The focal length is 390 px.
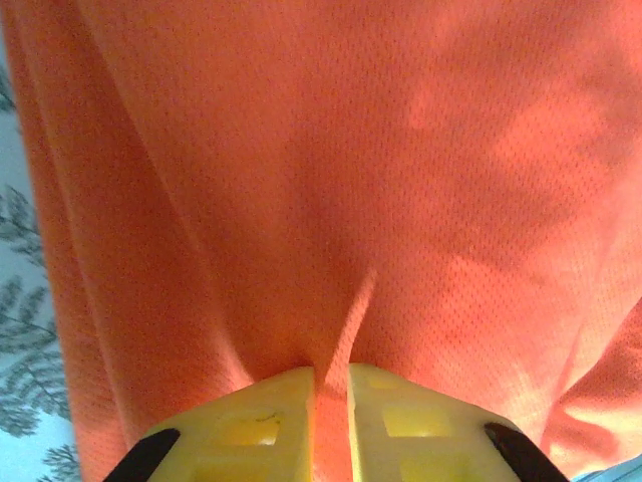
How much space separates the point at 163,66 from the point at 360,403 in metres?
0.068

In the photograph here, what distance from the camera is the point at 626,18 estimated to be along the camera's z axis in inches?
3.01

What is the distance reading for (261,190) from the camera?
2.94 inches

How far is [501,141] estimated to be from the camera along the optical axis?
0.261 feet

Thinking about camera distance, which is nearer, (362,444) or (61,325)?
(362,444)

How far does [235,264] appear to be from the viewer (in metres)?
0.080

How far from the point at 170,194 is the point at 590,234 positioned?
0.097 m

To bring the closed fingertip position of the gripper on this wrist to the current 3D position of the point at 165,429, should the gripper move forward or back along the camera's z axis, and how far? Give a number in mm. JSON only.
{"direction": "back", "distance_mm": 30}

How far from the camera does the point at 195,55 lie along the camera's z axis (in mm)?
64

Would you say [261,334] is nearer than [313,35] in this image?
No

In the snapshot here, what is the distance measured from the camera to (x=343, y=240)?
3.22 inches

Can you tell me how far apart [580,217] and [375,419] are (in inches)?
2.65

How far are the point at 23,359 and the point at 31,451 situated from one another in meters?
0.028

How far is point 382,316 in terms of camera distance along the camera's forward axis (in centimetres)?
9.0

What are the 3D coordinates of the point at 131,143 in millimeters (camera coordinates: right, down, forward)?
(-34, -17, 69)

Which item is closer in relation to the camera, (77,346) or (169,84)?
(169,84)

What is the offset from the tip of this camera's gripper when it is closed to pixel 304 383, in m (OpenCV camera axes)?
(-0.006, -0.005, -0.013)

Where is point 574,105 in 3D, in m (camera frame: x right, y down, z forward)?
(0.052, -0.028, 0.081)

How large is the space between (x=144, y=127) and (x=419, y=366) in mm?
82

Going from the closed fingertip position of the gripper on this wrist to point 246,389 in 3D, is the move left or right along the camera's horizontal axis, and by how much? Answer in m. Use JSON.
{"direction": "left", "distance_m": 0.017}

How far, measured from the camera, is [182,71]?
6.4cm

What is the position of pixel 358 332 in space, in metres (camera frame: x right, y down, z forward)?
(0.008, 0.021, 0.091)

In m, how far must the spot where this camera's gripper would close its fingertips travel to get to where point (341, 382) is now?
0.004

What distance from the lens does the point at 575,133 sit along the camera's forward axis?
8.3 cm

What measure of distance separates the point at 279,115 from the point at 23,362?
7.8 cm
